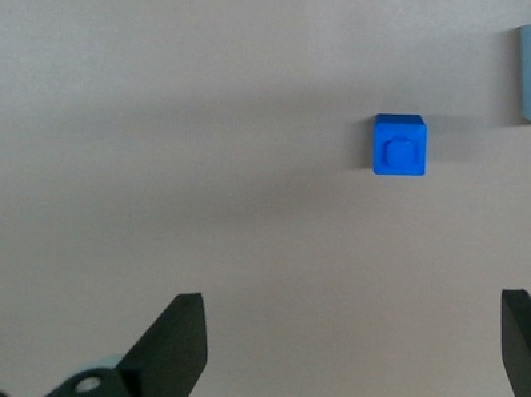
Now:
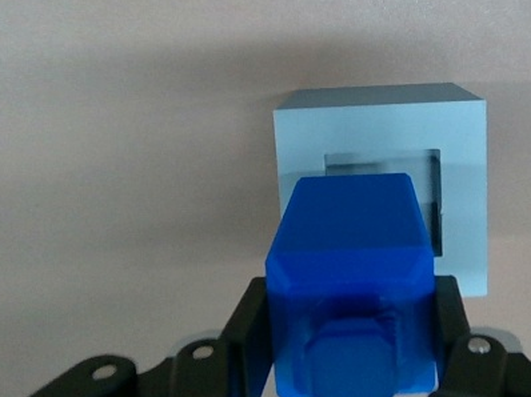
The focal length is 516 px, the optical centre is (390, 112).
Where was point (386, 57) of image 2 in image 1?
out of view
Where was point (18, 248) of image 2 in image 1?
[355, 119]
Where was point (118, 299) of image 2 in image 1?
hidden
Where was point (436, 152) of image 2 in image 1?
out of view
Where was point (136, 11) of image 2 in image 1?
out of view
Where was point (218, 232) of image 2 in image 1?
[471, 111]
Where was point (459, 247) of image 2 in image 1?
out of view
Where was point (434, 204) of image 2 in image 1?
out of view
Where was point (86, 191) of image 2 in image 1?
[397, 85]
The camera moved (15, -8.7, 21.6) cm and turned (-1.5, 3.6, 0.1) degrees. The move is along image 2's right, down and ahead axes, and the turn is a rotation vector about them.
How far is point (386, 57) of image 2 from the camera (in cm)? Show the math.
In image 1: out of view, so can't triangulate
Estimated depth ≈ 29.3 cm
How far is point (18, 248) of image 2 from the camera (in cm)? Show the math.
In image 1: (355, 119)
Lens distortion: too large to triangulate
Estimated depth ≈ 29.7 cm
